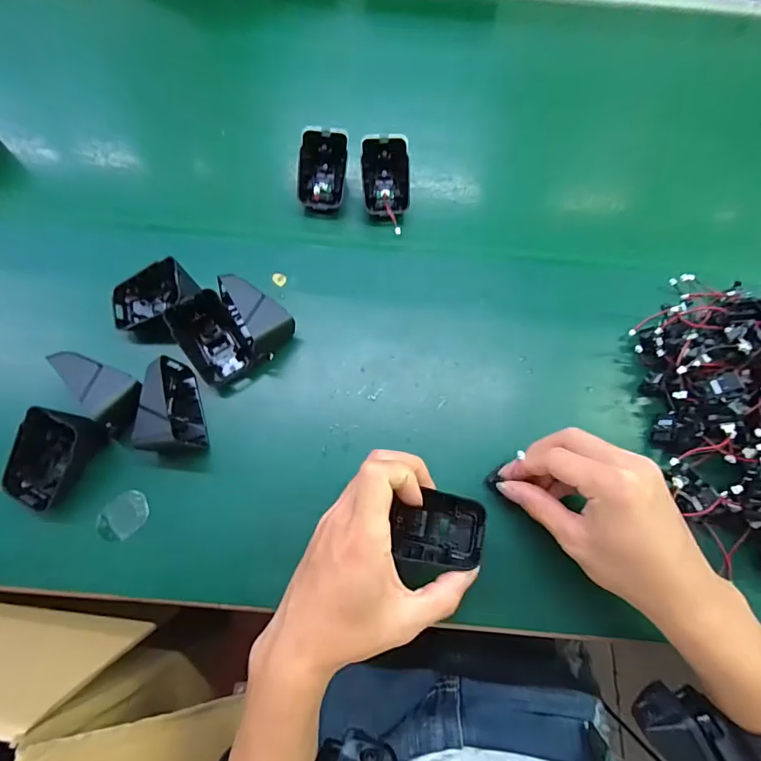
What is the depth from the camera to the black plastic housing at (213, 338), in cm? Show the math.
Opposite edges: (184, 300), (238, 379)
Real size parallel to the image plane ≈ 7.6 cm
Size in pixels = √((238 - 184)² + (379 - 300)²) = 96 px
Focal length ≈ 440 px
Distance from the camera = focal length · real size / size in pixels = 440 · 7.6 / 96 = 34.8 cm
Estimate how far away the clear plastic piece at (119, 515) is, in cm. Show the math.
Opposite edges: (99, 535), (146, 497)
Real size parallel to the image plane ≈ 4.4 cm
Size in pixels = √((146 - 99)² + (535 - 497)²) = 60 px
Distance from the camera = focal length · real size / size in pixels = 440 · 4.4 / 60 = 32.3 cm
